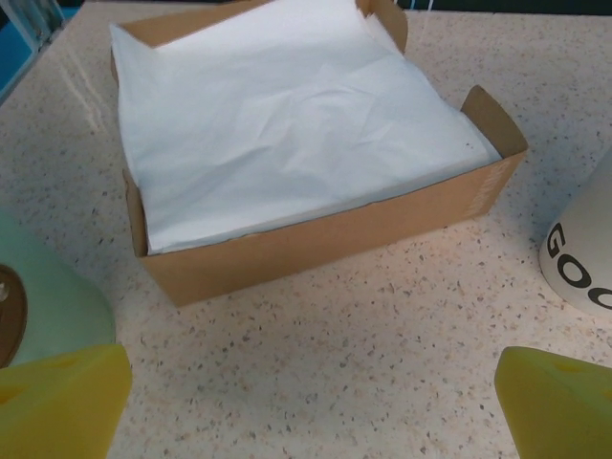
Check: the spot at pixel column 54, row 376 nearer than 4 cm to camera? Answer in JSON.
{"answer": false}
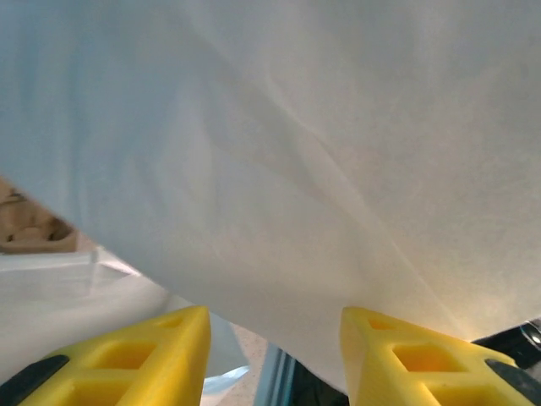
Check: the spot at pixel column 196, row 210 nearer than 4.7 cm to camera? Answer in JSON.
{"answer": false}
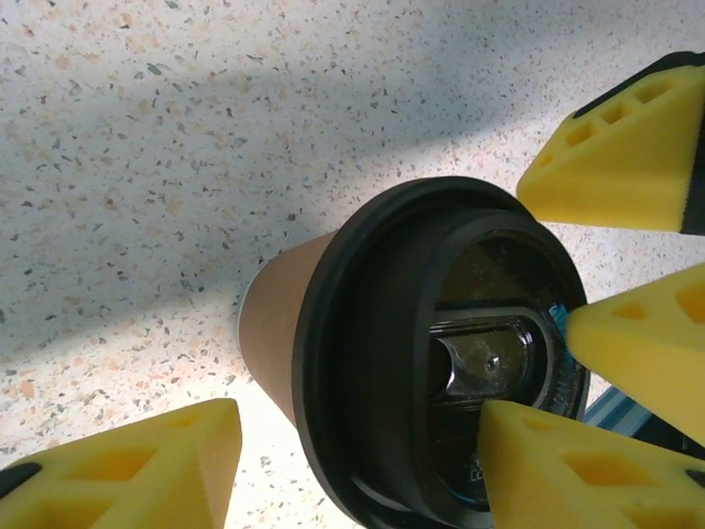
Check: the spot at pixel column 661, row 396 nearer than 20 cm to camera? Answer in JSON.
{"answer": true}
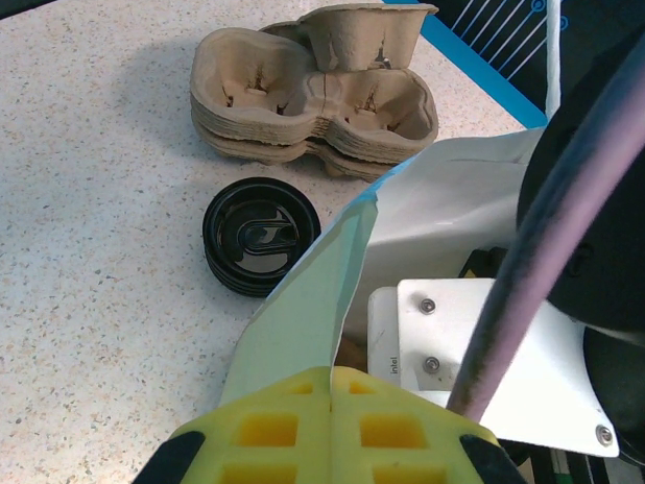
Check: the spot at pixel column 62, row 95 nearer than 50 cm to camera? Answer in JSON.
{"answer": true}
